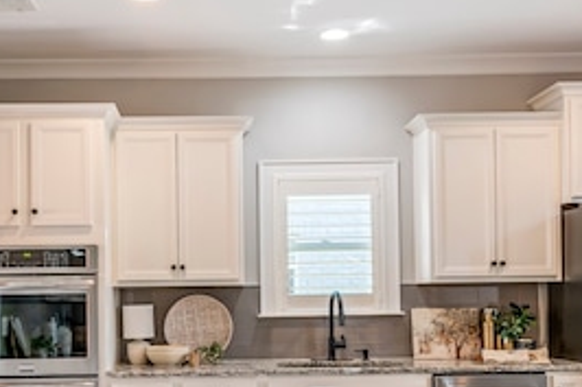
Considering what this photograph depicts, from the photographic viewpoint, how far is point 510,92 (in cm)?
506

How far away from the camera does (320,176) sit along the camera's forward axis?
191 inches

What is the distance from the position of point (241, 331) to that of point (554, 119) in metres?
2.20

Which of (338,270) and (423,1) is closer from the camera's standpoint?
(423,1)

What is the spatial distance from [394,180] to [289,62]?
0.98 metres

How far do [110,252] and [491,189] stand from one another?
222cm

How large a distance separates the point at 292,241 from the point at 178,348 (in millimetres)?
1007

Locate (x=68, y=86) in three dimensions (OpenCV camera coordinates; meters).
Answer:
(-1.39, -0.66, 4.78)

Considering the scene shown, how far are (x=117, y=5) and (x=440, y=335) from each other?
2.69 metres

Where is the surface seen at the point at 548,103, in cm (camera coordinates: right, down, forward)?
(151, -51, 483)

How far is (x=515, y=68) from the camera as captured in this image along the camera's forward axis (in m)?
5.05

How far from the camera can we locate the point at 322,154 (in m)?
4.91

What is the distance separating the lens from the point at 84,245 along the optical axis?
407 cm

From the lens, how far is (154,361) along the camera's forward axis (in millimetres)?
4302

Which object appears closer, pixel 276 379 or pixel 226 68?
pixel 276 379

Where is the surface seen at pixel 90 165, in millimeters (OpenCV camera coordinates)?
(-1090, -151, 4134)

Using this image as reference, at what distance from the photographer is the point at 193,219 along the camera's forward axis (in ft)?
14.5

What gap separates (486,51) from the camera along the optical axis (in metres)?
4.91

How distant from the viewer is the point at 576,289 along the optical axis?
440cm

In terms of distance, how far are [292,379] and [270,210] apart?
3.72ft
